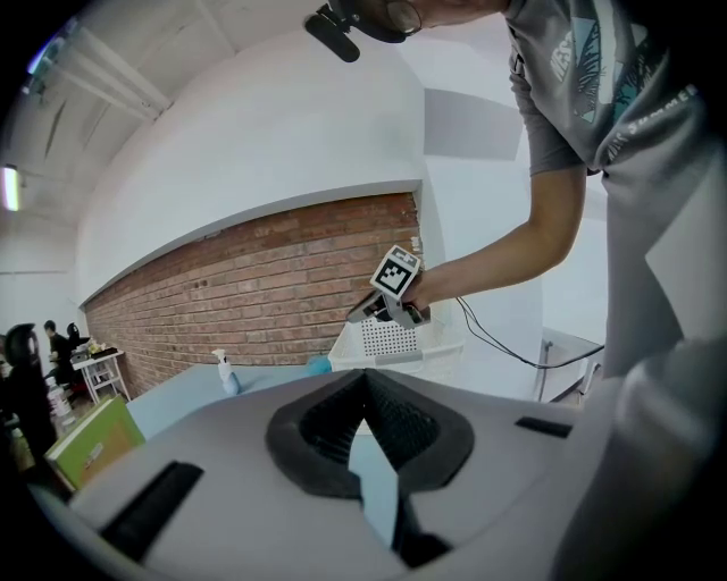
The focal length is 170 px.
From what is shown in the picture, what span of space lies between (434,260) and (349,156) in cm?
47.5

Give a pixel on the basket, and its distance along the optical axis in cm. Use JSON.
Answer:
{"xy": [391, 339], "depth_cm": 60.3}

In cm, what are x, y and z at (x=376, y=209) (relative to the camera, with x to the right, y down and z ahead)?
(5.7, -32.5, 65.6)

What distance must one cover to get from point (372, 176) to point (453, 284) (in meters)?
0.46

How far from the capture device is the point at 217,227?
1.978ft

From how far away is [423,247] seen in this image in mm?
659

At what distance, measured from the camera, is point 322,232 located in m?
0.67

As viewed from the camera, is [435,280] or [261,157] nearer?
[435,280]

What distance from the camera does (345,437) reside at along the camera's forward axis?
8.2cm

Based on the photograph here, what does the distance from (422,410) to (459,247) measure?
0.52m

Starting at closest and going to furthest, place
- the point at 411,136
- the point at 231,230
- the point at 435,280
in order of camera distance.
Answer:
the point at 435,280
the point at 411,136
the point at 231,230

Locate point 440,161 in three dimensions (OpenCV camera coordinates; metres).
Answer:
(0.253, -0.417, 0.455)

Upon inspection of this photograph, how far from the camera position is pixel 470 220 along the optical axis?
46.5 centimetres

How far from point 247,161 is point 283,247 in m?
0.40

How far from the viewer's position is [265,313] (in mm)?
698

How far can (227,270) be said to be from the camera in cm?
69.2

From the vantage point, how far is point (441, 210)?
1.540 ft
